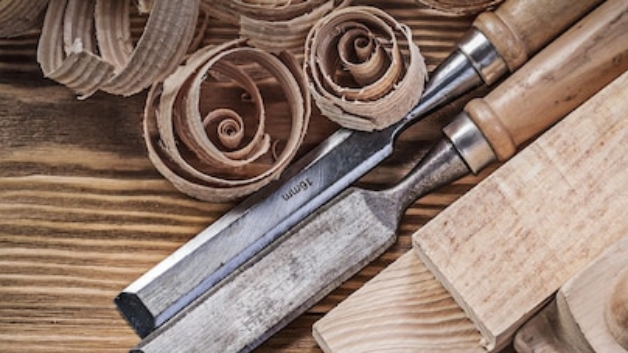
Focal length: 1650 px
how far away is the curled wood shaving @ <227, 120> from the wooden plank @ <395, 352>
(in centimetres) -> Around 9.5 centimetres
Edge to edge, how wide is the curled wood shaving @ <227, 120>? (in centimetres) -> Around 5.6 centimetres
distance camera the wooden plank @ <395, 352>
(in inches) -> Around 20.4 inches
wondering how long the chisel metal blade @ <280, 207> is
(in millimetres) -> Around 145 millimetres
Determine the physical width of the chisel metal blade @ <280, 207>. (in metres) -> Around 0.014 metres
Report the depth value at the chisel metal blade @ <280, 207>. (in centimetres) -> Around 52.8 centimetres
